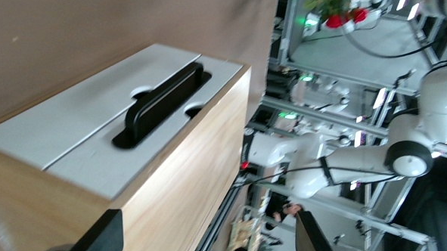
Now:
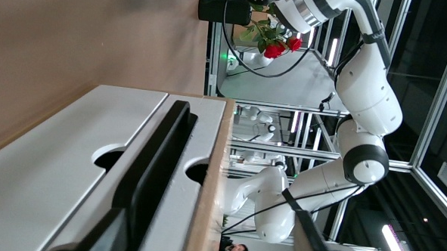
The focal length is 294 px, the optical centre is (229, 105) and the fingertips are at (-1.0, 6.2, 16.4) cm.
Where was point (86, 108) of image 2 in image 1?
[138, 60]
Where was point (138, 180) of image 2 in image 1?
[141, 107]
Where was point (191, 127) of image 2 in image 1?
[204, 82]
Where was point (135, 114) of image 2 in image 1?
[169, 68]
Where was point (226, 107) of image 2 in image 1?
[240, 70]
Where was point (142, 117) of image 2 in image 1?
[173, 71]
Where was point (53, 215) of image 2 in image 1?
[99, 120]
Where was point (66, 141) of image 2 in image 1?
[118, 81]
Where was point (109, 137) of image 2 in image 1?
[146, 81]
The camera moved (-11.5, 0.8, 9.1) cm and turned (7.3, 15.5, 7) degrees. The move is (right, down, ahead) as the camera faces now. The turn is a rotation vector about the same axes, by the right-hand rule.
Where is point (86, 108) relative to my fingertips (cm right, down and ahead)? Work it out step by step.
In image 1: (138, 60)
Lens distortion: small
With the camera's turn undone = (138, 60) rotated by (-7.3, -15.5, -7) degrees = (39, 113)
Disparity in x = 39 - 86 = -47 px
Pixels from centre = 39 - 229 = -190 px
Depth = (focal length × move right - pixels from centre × move ahead) / disparity = (294 × (-11.5) - (-190) × 9.1) / (-47) = (-3381 - (-1729)) / (-47) = -1652 / (-47) = 35.1 cm
Right of the camera = (x - centre x) × depth / focal length = (86 - 229) × 35.1 / 294 = -17.1 cm
Down from the camera = (y - centre y) × depth / focal length = (108 - 105) × 35.1 / 294 = 0.4 cm
From the fingertips = (right, down, depth) - fingertips = (-17.1, 0.4, 35.1) - (-1.0, 6.2, 16.4) = (-16.1, -5.8, 18.7) cm
Between the fingers? no
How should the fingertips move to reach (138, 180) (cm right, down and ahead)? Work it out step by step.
In image 1: (141, 107)
Lens distortion: small
With the camera's turn undone = (141, 107) rotated by (-7.3, -15.5, -7) degrees = (46, 165)
Disparity in x = 46 - 138 = -92 px
Pixels from centre = 46 - 229 = -183 px
Depth = (focal length × move right - pixels from centre × move ahead) / disparity = (294 × (-11.5) - (-183) × 9.1) / (-92) = (-3381 - (-1665.3)) / (-92) = -1715.7 / (-92) = 18.6 cm
Right of the camera = (x - centre x) × depth / focal length = (138 - 229) × 18.6 / 294 = -5.8 cm
Down from the camera = (y - centre y) × depth / focal length = (180 - 105) × 18.6 / 294 = 4.7 cm
From the fingertips = (right, down, depth) - fingertips = (-5.8, 4.7, 18.6) - (-1.0, 6.2, 16.4) = (-4.8, -1.5, 2.2) cm
Between the fingers? no
